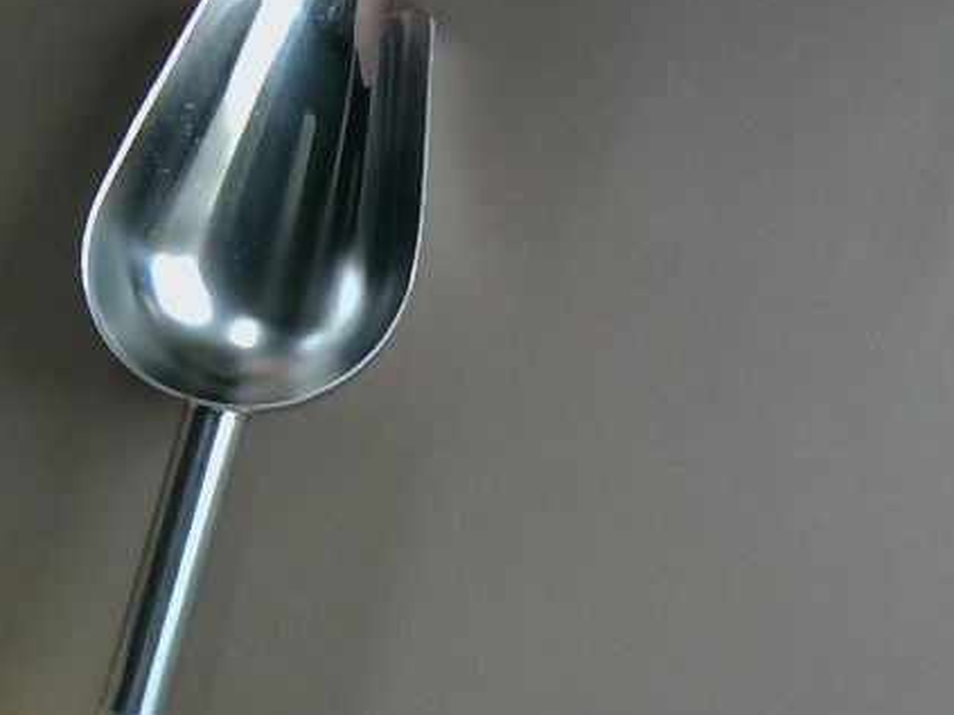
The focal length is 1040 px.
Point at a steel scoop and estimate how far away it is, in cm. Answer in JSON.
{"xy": [253, 226], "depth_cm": 32.5}
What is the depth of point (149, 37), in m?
0.343
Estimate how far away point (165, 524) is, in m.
0.300
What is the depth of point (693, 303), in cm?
34.7
